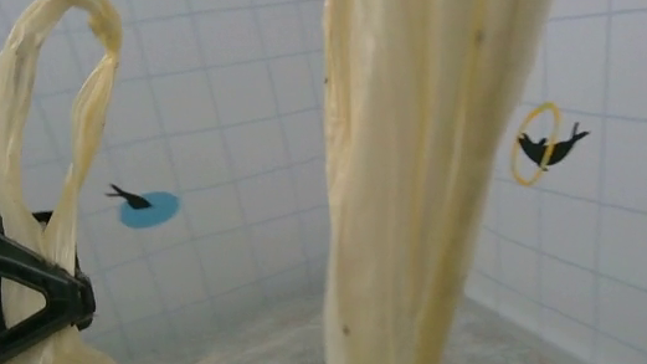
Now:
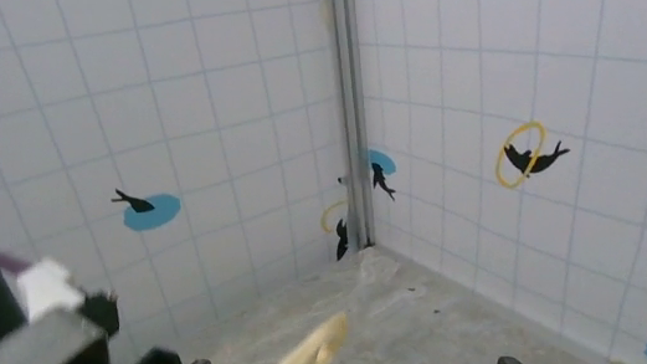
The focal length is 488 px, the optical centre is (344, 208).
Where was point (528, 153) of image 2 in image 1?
[543, 141]
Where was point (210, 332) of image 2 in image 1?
[202, 339]
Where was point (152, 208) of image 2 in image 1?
[148, 205]
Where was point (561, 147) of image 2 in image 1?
[579, 129]
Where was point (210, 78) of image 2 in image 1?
[211, 75]
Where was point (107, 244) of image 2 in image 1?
[101, 239]
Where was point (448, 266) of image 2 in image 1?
[470, 284]
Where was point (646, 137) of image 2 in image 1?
out of view
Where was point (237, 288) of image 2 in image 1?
[242, 298]
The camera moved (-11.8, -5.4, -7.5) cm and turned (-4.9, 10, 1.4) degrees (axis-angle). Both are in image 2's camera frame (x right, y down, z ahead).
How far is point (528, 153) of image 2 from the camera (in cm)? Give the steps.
Same point in image 1: (543, 141)
Lens distortion: small
Without the rotation = (543, 141) rotated by (4.9, -10, -1.4) degrees = (449, 99)
Disparity in x = 449 - 528 = -79 px
Pixels from centre = 449 - 344 = 105 px
Depth = (focal length · move right - pixels from centre · move ahead) / disparity = (488 · (-11.8) - 105 · (-7.5)) / (-79) = (-5758.4 - (-787.5)) / (-79) = -4970.9 / (-79) = 62.9 cm
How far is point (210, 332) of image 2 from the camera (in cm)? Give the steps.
Same point in image 1: (202, 339)
Lens distortion: small
Without the rotation = (202, 339) rotated by (4.9, -10, -1.4) degrees = (111, 307)
Disparity in x = 111 - 210 = -99 px
Pixels from centre = 111 - 344 = -233 px
Depth = (focal length · move right - pixels from centre · move ahead) / disparity = (488 · (-11.8) - (-233) · (-7.5)) / (-99) = (-5758.4 - 1747.5) / (-99) = -7505.9 / (-99) = 75.8 cm
